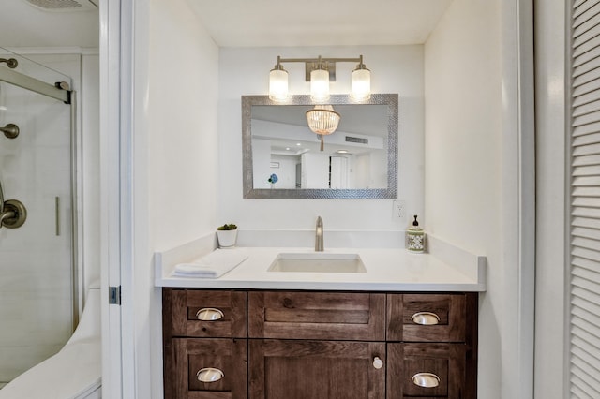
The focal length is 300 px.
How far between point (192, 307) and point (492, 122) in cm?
140

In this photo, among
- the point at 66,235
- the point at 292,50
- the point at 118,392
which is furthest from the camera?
the point at 292,50

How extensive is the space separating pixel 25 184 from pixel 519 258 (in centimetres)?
193

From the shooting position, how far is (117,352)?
3.75 ft

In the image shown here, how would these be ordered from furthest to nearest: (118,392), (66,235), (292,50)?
(292,50) → (66,235) → (118,392)

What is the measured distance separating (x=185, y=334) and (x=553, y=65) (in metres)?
1.63

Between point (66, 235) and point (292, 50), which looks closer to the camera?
point (66, 235)

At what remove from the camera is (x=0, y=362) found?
3.96 feet

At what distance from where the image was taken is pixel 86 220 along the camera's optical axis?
1335mm

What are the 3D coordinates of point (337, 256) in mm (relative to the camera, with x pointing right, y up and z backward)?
(227, -340, -1810)

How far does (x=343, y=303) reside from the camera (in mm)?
1243

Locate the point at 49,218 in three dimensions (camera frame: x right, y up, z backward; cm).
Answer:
(-111, -9, -134)

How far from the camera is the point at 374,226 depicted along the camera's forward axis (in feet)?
6.40

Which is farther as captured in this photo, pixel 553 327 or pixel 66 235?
pixel 66 235

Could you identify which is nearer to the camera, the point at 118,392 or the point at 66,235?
the point at 118,392

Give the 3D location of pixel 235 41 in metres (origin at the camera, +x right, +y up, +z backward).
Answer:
(-0.40, 0.99, -1.90)

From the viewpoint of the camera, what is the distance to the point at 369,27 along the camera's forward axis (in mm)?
1723

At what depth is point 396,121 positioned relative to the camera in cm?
191

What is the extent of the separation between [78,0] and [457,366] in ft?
6.98

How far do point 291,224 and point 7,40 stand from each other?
1.56 m

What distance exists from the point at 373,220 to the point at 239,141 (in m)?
1.01

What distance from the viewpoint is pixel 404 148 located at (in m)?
1.92

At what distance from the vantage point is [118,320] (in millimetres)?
1142
